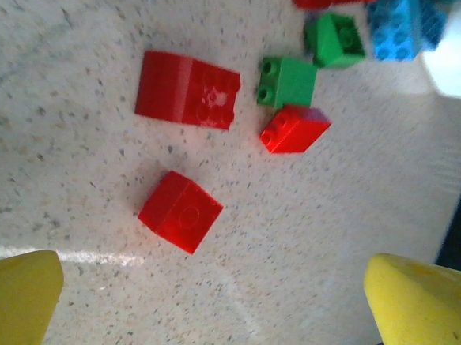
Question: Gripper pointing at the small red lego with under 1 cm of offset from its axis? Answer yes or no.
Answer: no

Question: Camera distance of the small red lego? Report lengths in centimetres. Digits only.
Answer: 15.6

